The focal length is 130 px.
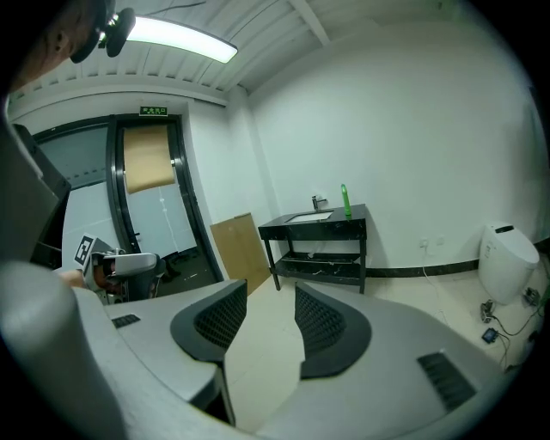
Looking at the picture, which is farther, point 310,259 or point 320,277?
point 310,259

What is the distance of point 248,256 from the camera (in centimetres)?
163.9

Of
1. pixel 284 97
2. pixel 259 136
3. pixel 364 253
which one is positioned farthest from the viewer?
pixel 259 136

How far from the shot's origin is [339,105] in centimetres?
94.1

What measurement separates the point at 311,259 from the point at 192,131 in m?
2.009

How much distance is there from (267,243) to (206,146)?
1.359m

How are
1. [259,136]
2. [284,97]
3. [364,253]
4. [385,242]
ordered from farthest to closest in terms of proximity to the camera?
[259,136]
[284,97]
[385,242]
[364,253]

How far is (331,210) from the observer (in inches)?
48.46

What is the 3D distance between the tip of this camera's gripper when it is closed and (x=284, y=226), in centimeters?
103.3

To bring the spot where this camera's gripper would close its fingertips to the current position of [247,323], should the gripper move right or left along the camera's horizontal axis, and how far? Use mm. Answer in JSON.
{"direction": "left", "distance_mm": 246}

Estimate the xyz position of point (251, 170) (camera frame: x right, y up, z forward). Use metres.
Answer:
(-0.279, 0.611, 1.588)

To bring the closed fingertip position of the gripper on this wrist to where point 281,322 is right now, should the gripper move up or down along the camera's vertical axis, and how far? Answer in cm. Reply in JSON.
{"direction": "down", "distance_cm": 91.4}

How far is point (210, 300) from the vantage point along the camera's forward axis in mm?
71

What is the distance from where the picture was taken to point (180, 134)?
134.2cm

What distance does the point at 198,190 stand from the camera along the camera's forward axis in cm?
138.1

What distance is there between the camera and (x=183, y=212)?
1.406m

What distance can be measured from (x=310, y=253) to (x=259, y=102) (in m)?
2.059

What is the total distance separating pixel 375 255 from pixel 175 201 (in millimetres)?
2335

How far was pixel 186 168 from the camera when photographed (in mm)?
1412

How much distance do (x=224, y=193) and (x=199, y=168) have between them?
1.360ft

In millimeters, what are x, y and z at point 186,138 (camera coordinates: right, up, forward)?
(-1108, 1014, 1315)

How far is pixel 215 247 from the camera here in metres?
1.461

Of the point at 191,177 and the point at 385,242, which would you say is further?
the point at 191,177

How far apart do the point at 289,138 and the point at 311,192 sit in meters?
0.680

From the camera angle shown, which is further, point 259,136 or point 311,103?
point 259,136

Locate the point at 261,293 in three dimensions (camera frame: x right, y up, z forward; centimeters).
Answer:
(-14.6, -94.8, 150.4)

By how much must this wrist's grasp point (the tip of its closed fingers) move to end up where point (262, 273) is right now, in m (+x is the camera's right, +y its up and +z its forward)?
(-0.146, -0.735, 1.657)
